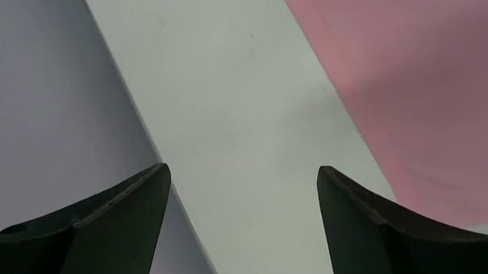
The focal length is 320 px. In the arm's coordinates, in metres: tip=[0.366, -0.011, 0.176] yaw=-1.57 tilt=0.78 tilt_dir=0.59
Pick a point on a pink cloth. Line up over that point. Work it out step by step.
Pink cloth: at (406, 17)
Where the gripper would land: (332, 115)
Gap right in the picture ≈ 0.052 m
Gap up in the picture ≈ 0.079 m
Picture right, in the arm's axes = (cos(yaw), sin(yaw)) = (cos(-1.57), sin(-1.57)) = (0.001, -1.000)
Picture up, in the arm's axes = (-sin(yaw), cos(yaw)) = (1.000, 0.001)
Move = gap right · picture right + gap up · picture up = 0.052 · (0.001, -1.000) + 0.079 · (1.000, 0.001) = (0.079, -0.052) m
Target = tip + move = (0.366, -0.011) + (0.079, -0.052) = (0.445, -0.063) m
Length of the move = √(0.079² + (-0.052)²) = 0.095 m
Lined up before moving (within 0.02 m)? 0.095 ≥ 0.02, so no
